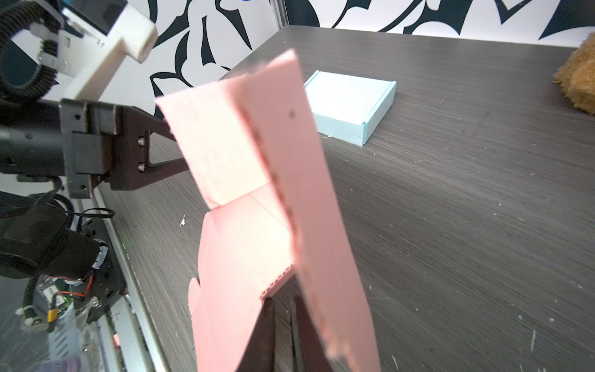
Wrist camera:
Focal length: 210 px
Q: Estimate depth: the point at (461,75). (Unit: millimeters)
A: About 362 millimeters
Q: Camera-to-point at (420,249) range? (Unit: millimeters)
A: About 236 millimeters
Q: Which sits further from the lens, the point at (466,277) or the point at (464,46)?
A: The point at (464,46)
